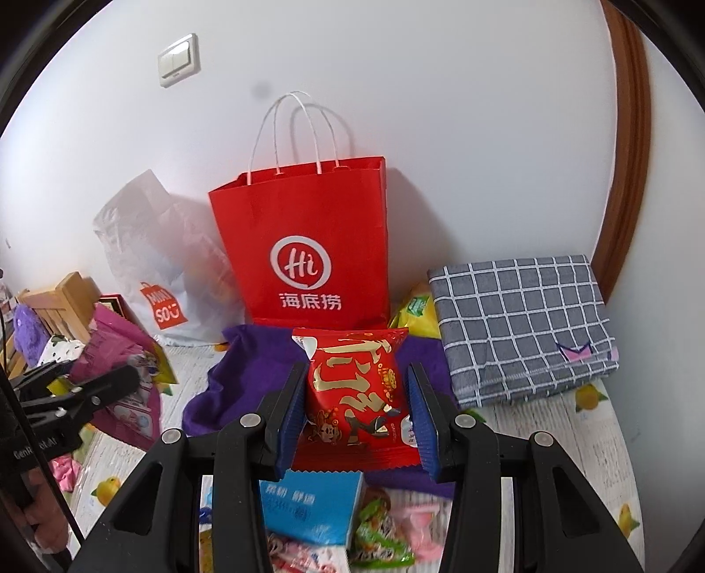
distance from camera to the folded checked cloth at pixel 525,322 (centimetres) = 37.6
point 445,422 camera distance (centimetres) = 7.3
camera-to-red snack packet at pixel 353,388 distance (centimetres) = 10.2
point 129,293 camera depth (centimetres) = 39.1
point 361,352 depth from viewpoint (centimetres) = 11.2
